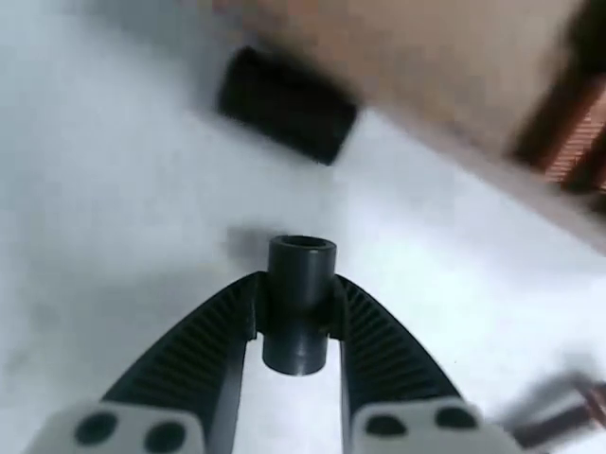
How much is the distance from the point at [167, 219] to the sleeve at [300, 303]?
49mm
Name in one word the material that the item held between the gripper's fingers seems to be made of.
Plastic
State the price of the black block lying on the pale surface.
I can't tell the black block's price from this photo.
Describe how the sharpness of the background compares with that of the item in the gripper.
The background is blurry, while the item in the gripper is in much sharper focus.
